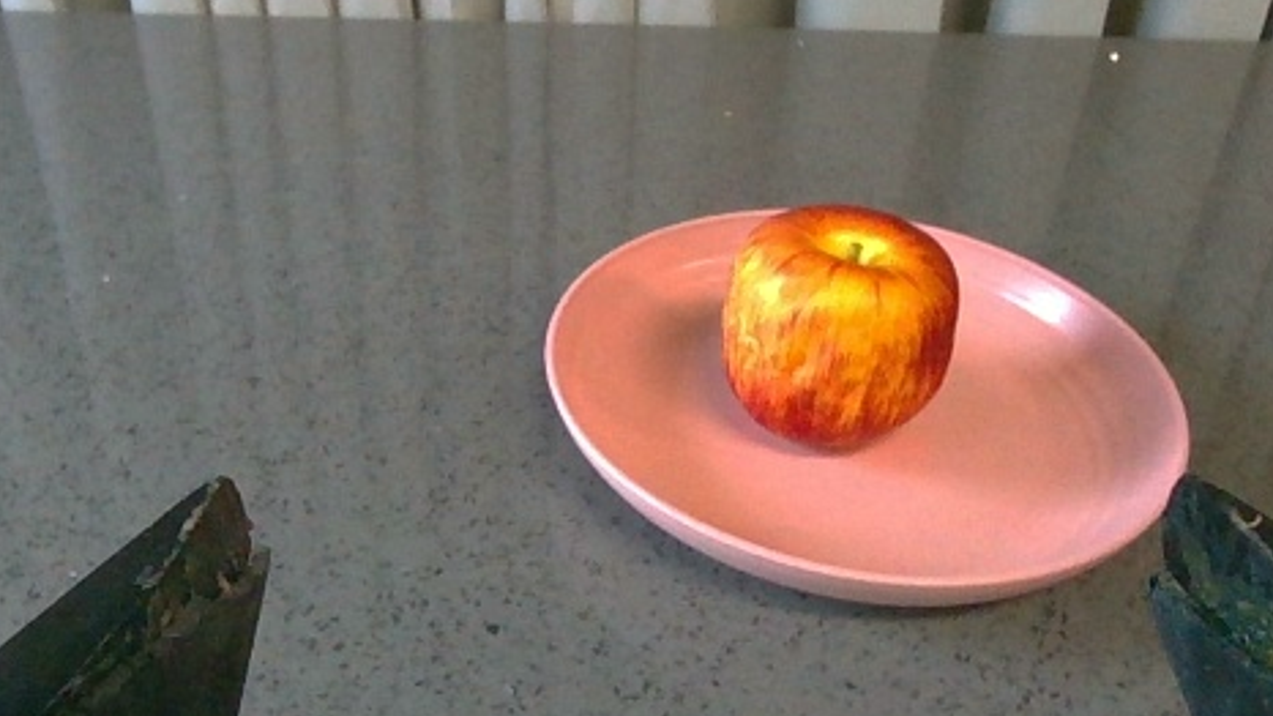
<question>Width of the apple @ x=842, y=304 please.</question>
<answer>6.7 cm</answer>
